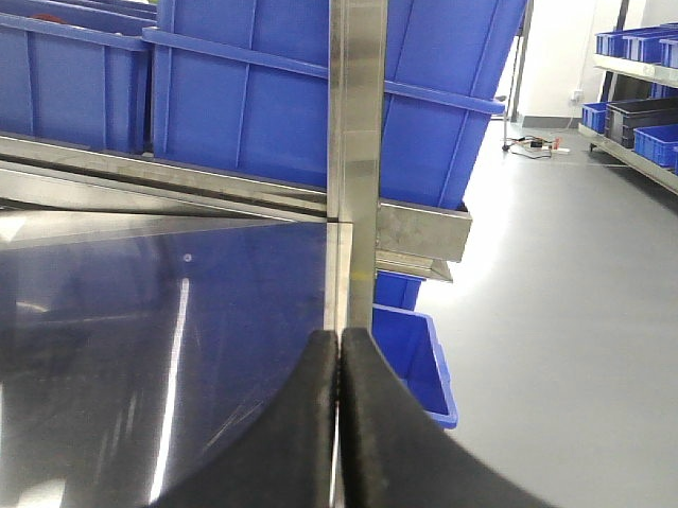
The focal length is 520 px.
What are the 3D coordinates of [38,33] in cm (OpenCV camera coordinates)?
(-38.2, -28.2, 66.4)

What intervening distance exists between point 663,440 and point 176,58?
1536 millimetres

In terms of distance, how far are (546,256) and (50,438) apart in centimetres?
249.6

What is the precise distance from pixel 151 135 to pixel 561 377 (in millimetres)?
1472

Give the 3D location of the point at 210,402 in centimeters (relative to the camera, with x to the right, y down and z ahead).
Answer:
(-8.5, 9.7, 35.0)

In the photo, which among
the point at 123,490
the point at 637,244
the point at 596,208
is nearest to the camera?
the point at 123,490

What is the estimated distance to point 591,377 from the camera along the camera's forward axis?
170.5 centimetres

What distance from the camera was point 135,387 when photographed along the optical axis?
36.2 centimetres

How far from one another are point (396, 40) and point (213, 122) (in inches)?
10.44

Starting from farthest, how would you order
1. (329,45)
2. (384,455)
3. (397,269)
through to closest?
1. (397,269)
2. (329,45)
3. (384,455)

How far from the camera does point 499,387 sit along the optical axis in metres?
1.645

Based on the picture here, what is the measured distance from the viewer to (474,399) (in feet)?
5.248

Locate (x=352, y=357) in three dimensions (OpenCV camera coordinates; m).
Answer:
(0.003, 0.020, 0.102)

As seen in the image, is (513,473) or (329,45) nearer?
(329,45)

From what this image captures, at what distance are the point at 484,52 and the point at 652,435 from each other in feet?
4.256

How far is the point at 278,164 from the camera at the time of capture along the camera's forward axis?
733 mm

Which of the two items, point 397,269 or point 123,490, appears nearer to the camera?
point 123,490

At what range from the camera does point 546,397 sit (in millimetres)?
1615

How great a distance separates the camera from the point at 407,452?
0.072 m

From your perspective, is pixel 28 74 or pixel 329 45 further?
pixel 28 74

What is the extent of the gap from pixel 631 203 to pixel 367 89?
3.188 meters

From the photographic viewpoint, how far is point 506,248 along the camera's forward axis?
2589 mm

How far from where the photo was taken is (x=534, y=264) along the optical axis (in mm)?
2438
